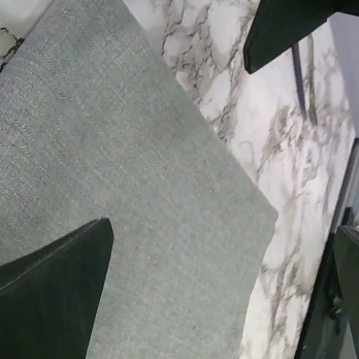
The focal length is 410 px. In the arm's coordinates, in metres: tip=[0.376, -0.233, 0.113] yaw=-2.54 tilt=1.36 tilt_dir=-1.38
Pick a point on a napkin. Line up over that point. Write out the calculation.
Napkin: at (111, 191)
Going straight down, the gripper lands at: (53, 246)
Offset right in the picture ≈ 0.034 m
Offset up in the picture ≈ 0.034 m
Picture right, in the arm's axes = (cos(yaw), sin(yaw)) = (cos(-2.54), sin(-2.54)) = (-0.824, -0.566)
Picture up, in the arm's axes = (-sin(yaw), cos(yaw)) = (0.566, -0.824)
Move = offset right · picture right + offset up · picture up = 0.034 · (-0.824, -0.566) + 0.034 · (0.566, -0.824) = (-0.009, -0.047) m
Target = tip + move = (0.376, -0.233) + (-0.009, -0.047) = (0.367, -0.280) m
Distance to move = √((-0.009)² + (-0.047)²) = 0.048 m
Lined up already (within 0.02 m)? 0.048 ≥ 0.02, so no
